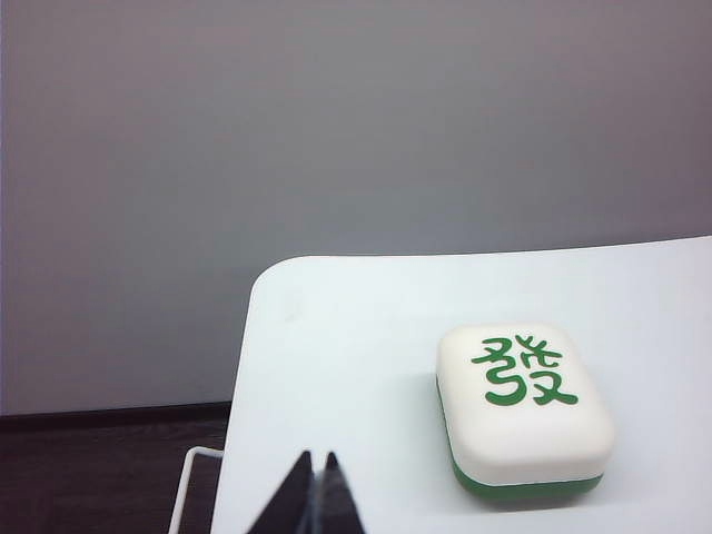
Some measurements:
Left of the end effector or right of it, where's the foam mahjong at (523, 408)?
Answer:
Right.
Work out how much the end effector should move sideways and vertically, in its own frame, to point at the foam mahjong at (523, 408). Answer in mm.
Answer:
90 millimetres right; 113 millimetres down.
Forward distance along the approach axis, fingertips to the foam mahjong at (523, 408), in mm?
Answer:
~132 millimetres.
